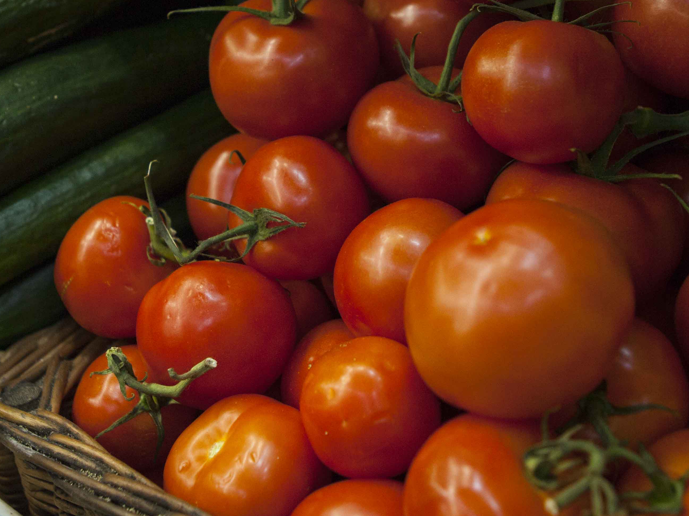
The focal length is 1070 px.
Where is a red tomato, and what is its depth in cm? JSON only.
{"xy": [516, 308], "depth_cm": 30.9}
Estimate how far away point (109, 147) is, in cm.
56.2
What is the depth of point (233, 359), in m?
0.405
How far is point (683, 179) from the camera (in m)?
0.398
